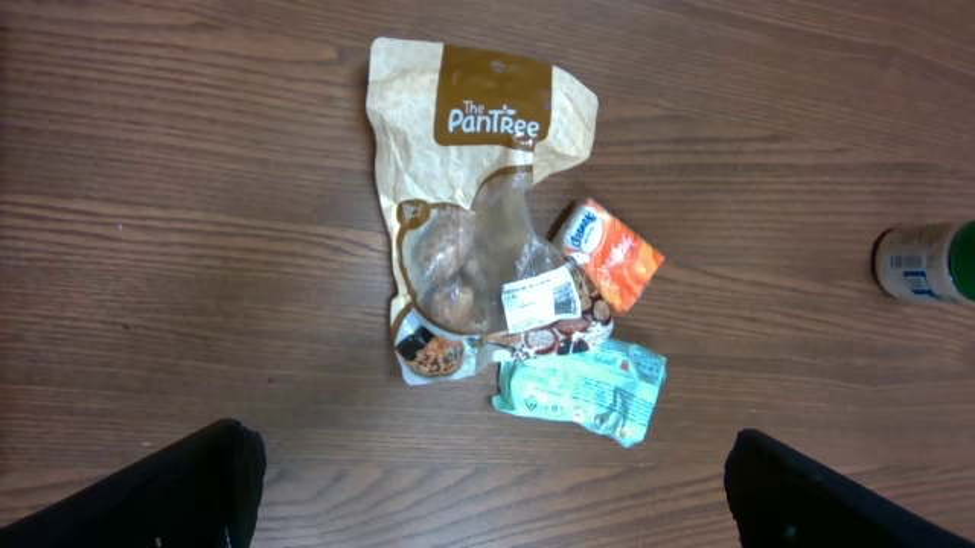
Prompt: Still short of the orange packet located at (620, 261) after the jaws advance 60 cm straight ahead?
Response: no

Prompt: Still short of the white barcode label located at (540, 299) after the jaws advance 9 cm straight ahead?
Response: yes

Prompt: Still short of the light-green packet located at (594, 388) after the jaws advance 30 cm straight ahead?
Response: no

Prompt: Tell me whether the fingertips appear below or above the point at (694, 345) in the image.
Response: below

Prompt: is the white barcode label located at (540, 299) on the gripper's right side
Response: yes

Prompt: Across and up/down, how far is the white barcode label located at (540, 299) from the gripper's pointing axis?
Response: right by 3.2 cm, then down by 7.6 cm

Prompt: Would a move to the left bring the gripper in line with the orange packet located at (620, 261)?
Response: no

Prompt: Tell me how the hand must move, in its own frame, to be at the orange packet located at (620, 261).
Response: right by 9.3 cm, then down by 7.3 cm, then forward by 24.9 cm

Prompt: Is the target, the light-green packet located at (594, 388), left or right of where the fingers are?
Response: right

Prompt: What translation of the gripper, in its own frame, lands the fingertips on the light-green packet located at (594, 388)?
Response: right by 7.4 cm, then down by 15.0 cm, then forward by 20.4 cm

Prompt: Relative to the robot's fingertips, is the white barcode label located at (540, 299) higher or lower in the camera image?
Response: higher

